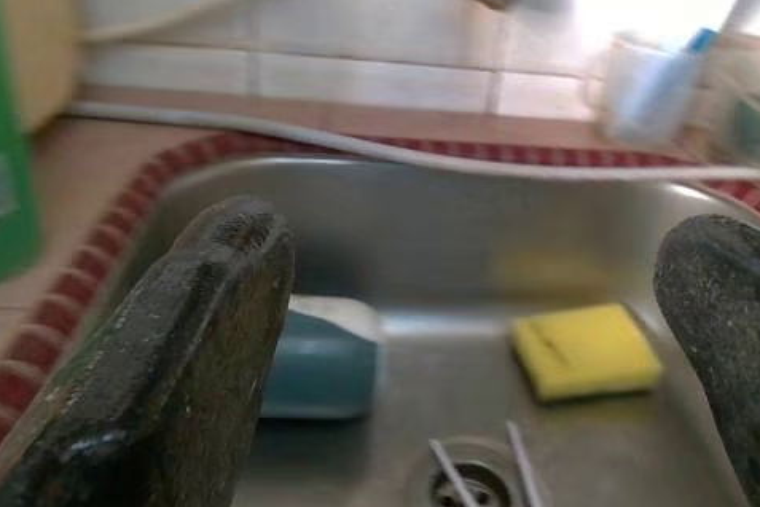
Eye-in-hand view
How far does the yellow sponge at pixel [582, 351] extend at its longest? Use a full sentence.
The true length of the yellow sponge at pixel [582, 351], not its pixel size, is 9.7 cm.
